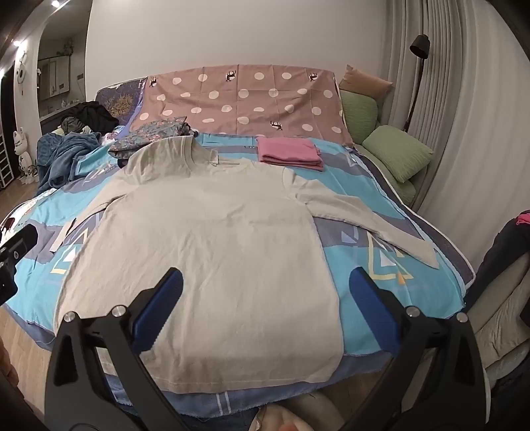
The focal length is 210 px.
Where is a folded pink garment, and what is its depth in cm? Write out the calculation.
Position in the image: (288, 153)
Edge pixels: (257, 147), (320, 155)
Size in the image = sqrt((320 - 257)^2 + (155 - 147)^2) = 64 px
Real size ≈ 19.8 cm
Distance = focal length * real size / size in the image = 210 * 19.8 / 64 = 65.0 cm
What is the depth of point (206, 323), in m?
0.22
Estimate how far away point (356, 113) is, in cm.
124.6
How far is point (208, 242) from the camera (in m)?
0.32
